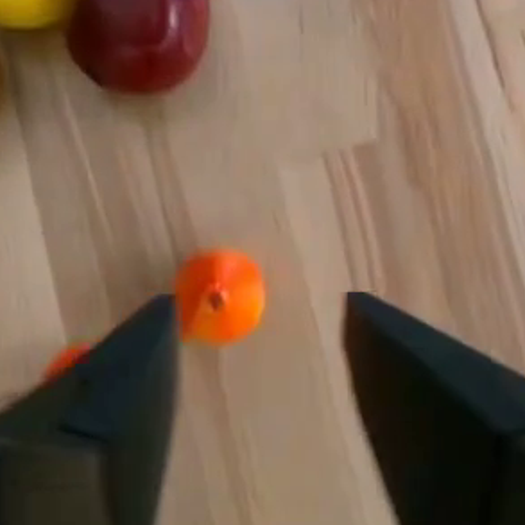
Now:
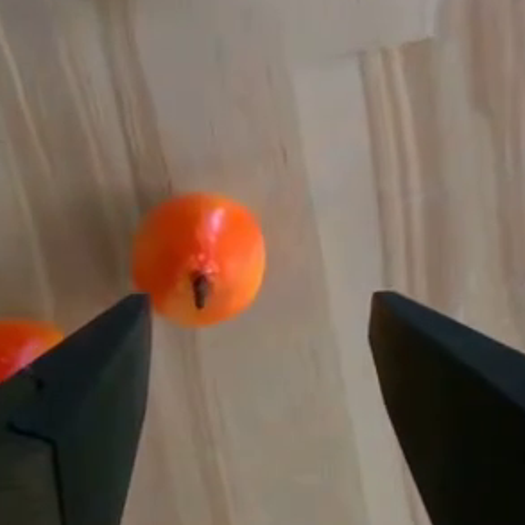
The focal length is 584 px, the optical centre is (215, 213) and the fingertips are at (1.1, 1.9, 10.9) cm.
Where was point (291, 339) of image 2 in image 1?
[289, 358]
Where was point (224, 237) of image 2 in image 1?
[235, 275]
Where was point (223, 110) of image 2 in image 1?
[232, 194]
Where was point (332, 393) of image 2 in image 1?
[324, 401]
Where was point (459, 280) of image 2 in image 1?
[415, 306]
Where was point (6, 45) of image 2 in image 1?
[86, 159]
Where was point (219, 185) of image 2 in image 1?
[231, 245]
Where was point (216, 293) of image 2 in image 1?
[230, 315]
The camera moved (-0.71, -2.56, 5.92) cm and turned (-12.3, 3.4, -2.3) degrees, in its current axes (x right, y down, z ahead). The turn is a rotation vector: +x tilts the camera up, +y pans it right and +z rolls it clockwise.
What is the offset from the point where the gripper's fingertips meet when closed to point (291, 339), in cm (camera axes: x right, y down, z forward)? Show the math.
Same point in image 1: (289, 358)
Lens distortion: small
With the camera's turn undone = (289, 358) rotated by (12.3, -3.4, 2.3) degrees = (249, 231)
Disparity in y = 231 - 339 = -108 px
Pixels from centre = 231 - 213 = 18 px
Depth = (focal length × move down - pixels from centre × move ahead) / disparity = (584 × (-2.56) - 18 × 5.92) / (-108) = (-1495.04 - 106.56) / (-108) = -1601.6 / (-108) = 14.8 cm
Right of the camera = (x - centre x) × depth / focal length = (291 - 215) × 14.8 / 584 = 1.9 cm
Down from the camera = (y - centre y) × depth / focal length = (339 - 213) × 14.8 / 584 = 3.2 cm
From the fingertips = (right, down, depth) - fingertips = (1.9, 3.2, 14.8) - (1.1, 1.9, 10.9) = (0.8, 1.3, 3.9) cm
Would the fingertips close on that exact spot? no
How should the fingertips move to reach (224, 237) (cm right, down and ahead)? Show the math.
Same point in image 1: (235, 275)
Lens distortion: small
With the camera's turn undone = (235, 275) rotated by (12.3, -3.4, 2.3) degrees = (200, 149)
Disparity in y = 149 - 237 = -88 px
Pixels from centre = 149 - 213 = -64 px
Depth = (focal length × move down - pixels from centre × move ahead) / disparity = (584 × (-2.56) - (-64) × 5.92) / (-88) = (-1495.04 - (-378.88)) / (-88) = -1116.16 / (-88) = 12.7 cm
Right of the camera = (x - centre x) × depth / focal length = (224 - 215) × 12.7 / 584 = 0.2 cm
Down from the camera = (y - centre y) × depth / focal length = (237 - 213) × 12.7 / 584 = 0.5 cm
From the fingertips = (right, down, depth) - fingertips = (0.2, 0.5, 12.7) - (1.1, 1.9, 10.9) = (-0.9, -1.4, 1.8) cm
Would the fingertips close on that exact spot? no
